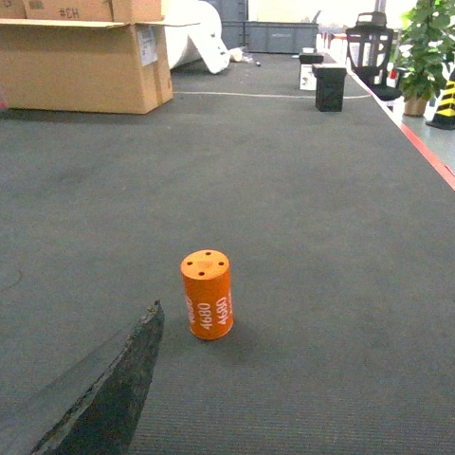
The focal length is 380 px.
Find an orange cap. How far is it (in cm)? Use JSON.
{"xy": [206, 293], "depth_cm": 35.0}
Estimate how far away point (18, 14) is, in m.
1.092
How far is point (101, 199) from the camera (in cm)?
65.7
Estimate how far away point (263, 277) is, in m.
0.473
